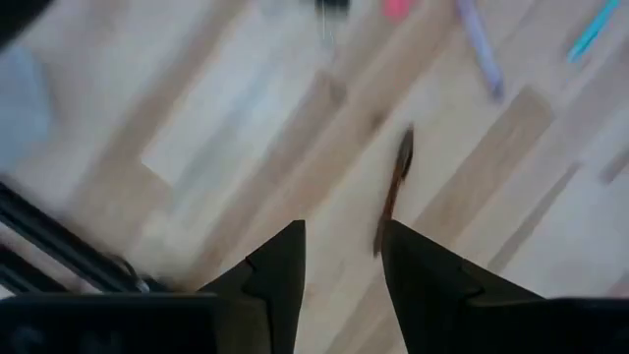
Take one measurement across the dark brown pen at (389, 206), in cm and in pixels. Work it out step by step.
Real size ~ 13.4 cm
Opposite edges: (377, 253), (412, 128)
Size in the image = sqrt((412 - 377)**2 + (253 - 128)**2) = 130 px
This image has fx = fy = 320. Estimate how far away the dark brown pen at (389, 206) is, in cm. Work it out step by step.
Depth = focal length * real size / size in the image = 320 * 13.4 / 130 = 33.0 cm
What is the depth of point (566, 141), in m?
0.324
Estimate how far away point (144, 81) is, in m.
0.312
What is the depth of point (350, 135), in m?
0.321
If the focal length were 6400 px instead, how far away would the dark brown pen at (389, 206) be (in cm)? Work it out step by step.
Depth = focal length * real size / size in the image = 6400 * 13.4 / 130 = 659.7 cm
